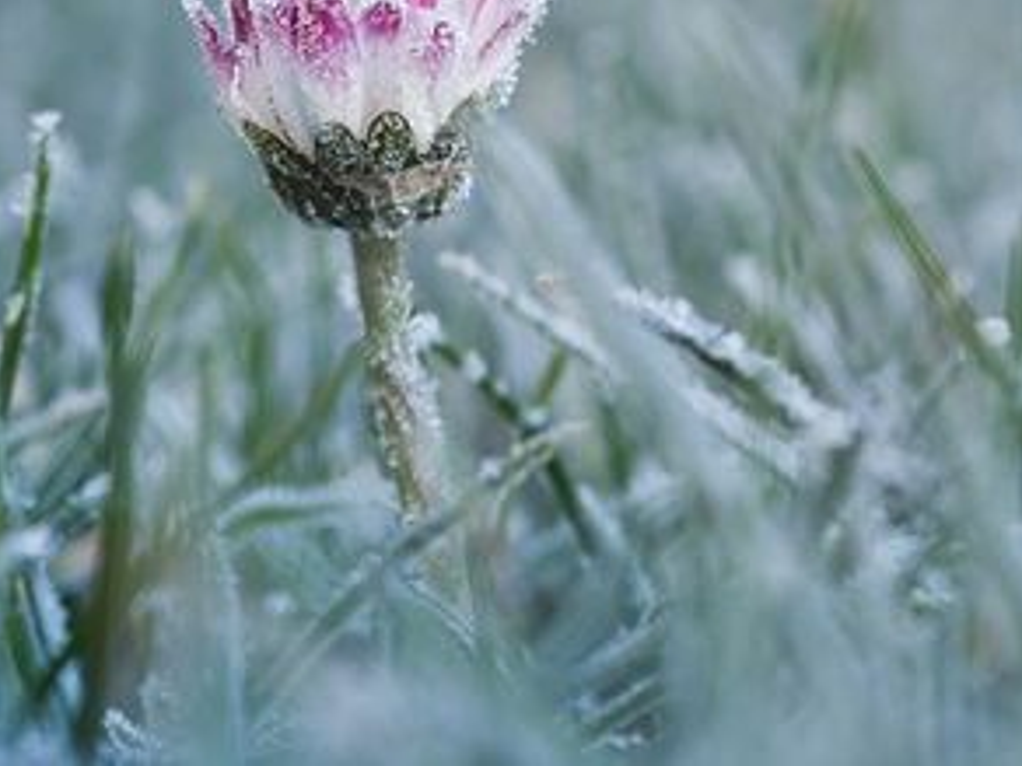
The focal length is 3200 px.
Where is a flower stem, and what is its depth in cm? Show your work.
Pixel: (397, 376)
Endpoints: (372, 236), (421, 519)
Span in pixels = √((421 − 372)² + (519 − 236)²) = 287 px
Actual span ≈ 1.3 cm
Depth = focal length × actual span ÷ span in pixels = 3200 × 1.3 ÷ 287 = 14.5 cm
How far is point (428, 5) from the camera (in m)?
0.14
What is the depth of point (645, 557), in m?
0.16
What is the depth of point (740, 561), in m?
0.13
